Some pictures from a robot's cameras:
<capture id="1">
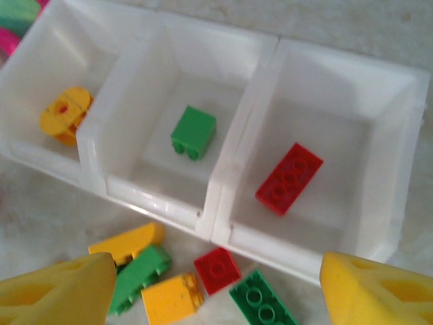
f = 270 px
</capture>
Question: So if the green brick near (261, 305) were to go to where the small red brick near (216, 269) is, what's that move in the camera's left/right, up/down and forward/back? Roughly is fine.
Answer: 4 centimeters to the left, 3 centimeters up and 1 centimeter forward

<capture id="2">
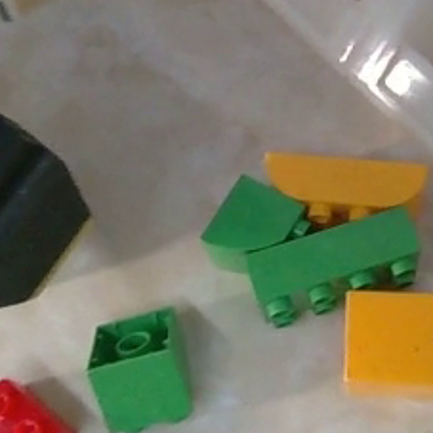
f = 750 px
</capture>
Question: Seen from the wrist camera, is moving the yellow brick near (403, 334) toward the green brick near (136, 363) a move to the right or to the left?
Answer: Left

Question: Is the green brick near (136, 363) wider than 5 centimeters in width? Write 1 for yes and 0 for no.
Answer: 0

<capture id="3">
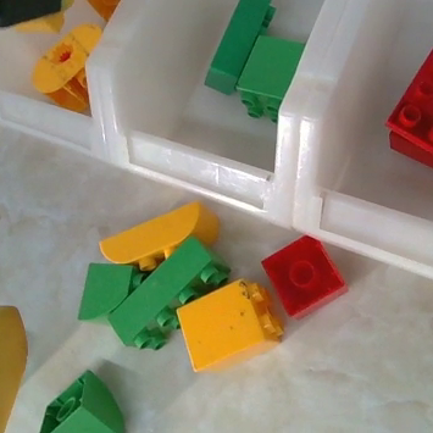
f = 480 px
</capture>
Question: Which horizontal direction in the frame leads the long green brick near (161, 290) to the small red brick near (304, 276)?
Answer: Right

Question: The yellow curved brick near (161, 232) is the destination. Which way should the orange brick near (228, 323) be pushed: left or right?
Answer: Left

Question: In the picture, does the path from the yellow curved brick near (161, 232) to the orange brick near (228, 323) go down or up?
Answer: Down

